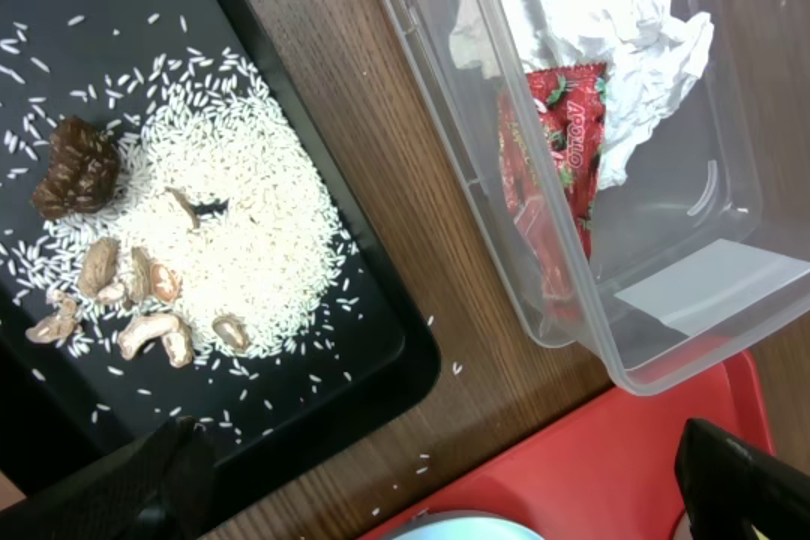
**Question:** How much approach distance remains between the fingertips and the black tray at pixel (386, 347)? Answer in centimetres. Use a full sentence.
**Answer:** The gripper's remaining advance to be level with the black tray at pixel (386, 347) is 16.3 centimeters.

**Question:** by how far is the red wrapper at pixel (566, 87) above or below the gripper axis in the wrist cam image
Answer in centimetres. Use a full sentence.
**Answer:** In the end effector frame, the vertical misalignment between the approach axis and the red wrapper at pixel (566, 87) is 4.7 centimeters up.

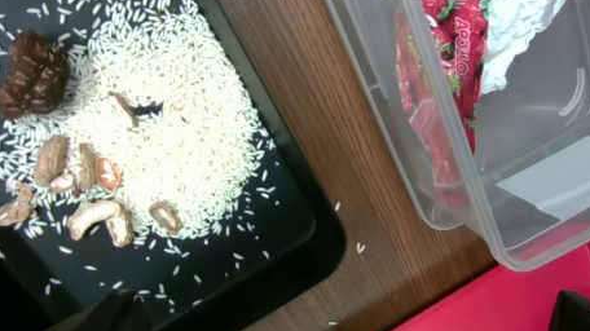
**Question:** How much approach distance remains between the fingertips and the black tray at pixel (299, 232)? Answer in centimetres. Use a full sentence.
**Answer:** The gripper's remaining advance to be level with the black tray at pixel (299, 232) is 16.2 centimeters.

